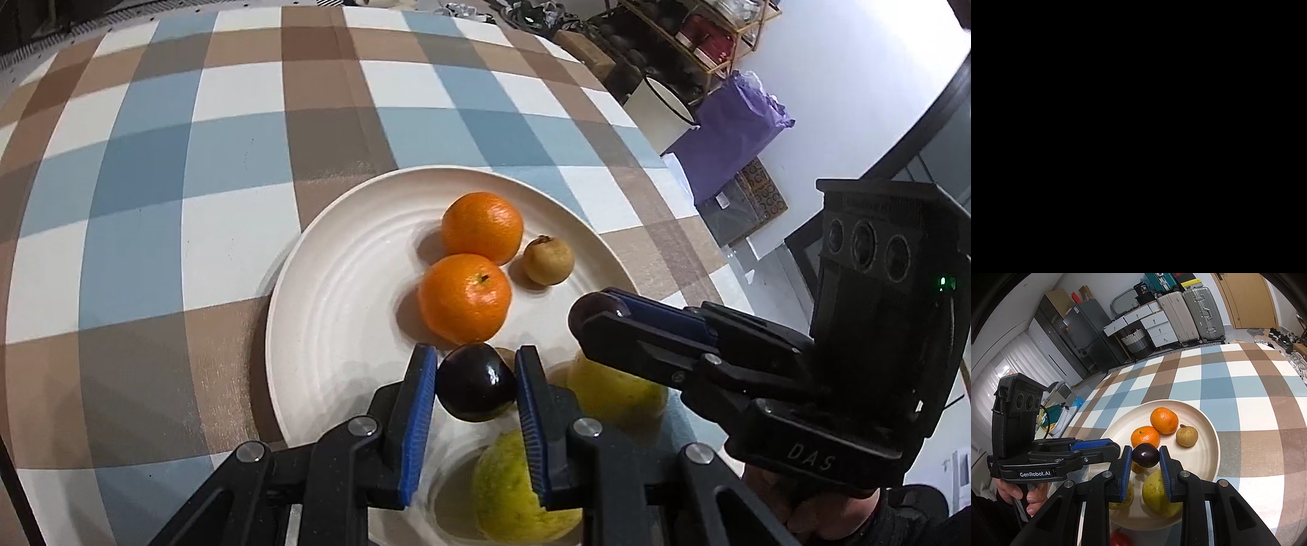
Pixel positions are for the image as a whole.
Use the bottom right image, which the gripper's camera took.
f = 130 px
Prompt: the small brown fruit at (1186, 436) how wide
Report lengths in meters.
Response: 0.03 meters

